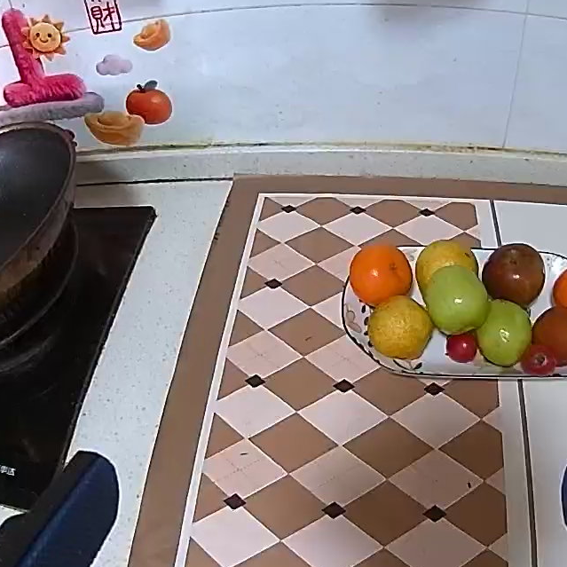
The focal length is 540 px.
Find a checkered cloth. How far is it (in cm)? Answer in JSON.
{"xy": [343, 555], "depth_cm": 39.9}
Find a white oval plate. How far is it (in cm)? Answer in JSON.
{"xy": [432, 363], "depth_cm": 49.9}
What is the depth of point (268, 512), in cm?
42.4
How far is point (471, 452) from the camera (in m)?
0.451
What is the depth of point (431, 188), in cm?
67.4
